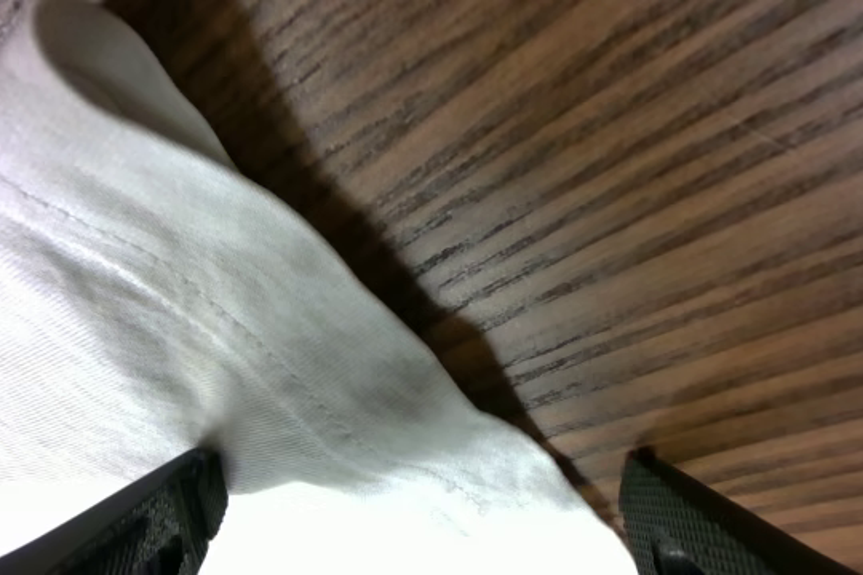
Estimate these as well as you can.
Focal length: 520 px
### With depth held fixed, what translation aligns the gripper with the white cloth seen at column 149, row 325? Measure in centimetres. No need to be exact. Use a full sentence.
To face the white cloth head-on, the hand should translate 4 cm left and 3 cm up.

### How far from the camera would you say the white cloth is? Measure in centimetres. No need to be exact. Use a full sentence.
Relative to the camera, the white cloth sits at a depth of 8 cm.

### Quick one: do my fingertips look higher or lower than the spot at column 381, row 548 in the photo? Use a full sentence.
The fingertips are higher in the photo.

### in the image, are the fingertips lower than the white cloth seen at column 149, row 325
Yes.

